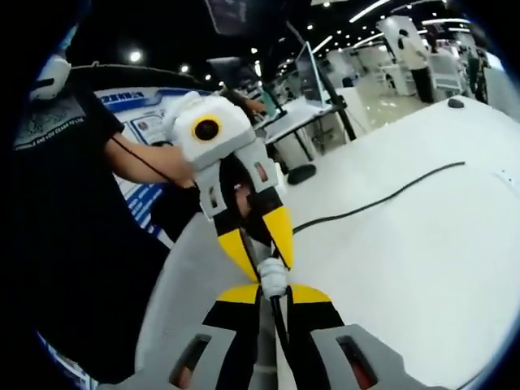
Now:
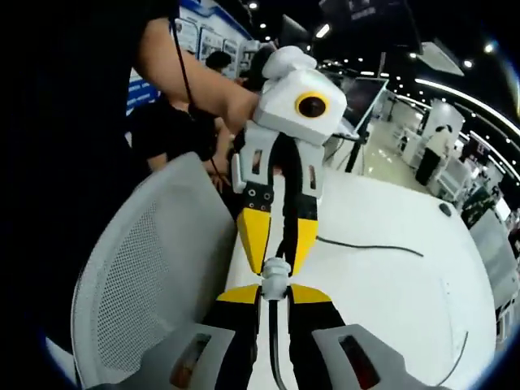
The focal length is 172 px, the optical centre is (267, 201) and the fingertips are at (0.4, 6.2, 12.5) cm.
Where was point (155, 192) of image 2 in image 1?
[183, 254]
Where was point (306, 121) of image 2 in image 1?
[216, 140]
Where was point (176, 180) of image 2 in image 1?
[197, 238]
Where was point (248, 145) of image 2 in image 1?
[202, 189]
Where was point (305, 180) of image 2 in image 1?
[256, 179]
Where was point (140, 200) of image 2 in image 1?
[172, 263]
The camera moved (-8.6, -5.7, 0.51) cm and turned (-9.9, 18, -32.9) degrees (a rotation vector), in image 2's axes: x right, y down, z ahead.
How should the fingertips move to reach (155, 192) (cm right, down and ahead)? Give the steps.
In image 1: (183, 254)
Lens distortion: large, but it mostly cancels out here
Corrected for the turn = (183, 254) rotated by (9.9, -18, 32.9) degrees = (93, 149)
Shift in x = 93 − 155 = -62 px
Pixels from centre = 93 − 267 = -174 px
Depth = (focal length × move right − pixels from centre × move ahead) ÷ shift = (172 × (-8.6) − (-174) × 0.51) ÷ (-62) = (-1479.2 − (-88.74)) ÷ (-62) = -1390.46 ÷ (-62) = 22.4 cm
Right of the camera ≈ -17.2 cm
Down from the camera ≈ -1.3 cm
Offset = (right, down, depth) − fingertips = (-17.2, -1.3, 22.4) − (0.4, 6.2, 12.5) = (-17.6, -7.5, 9.9) cm
Between the fingers? no
